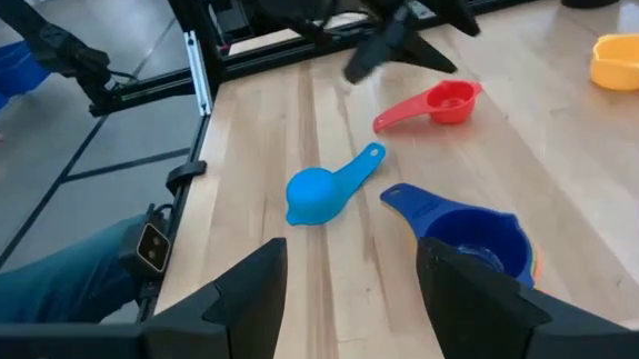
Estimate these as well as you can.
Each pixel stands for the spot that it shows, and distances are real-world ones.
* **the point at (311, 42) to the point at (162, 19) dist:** 3706 millimetres.
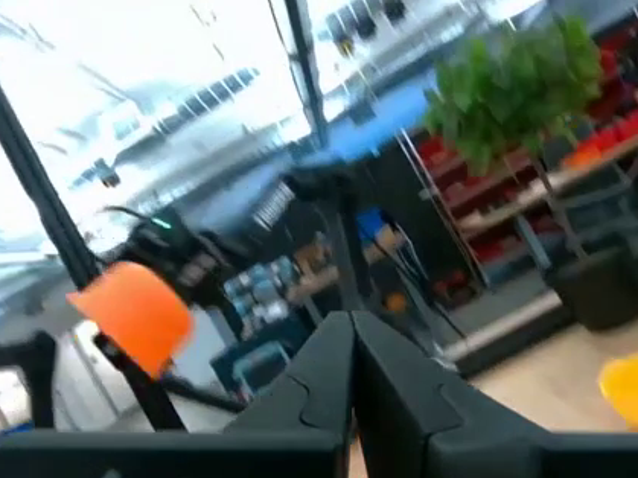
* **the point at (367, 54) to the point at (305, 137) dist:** 977 millimetres.
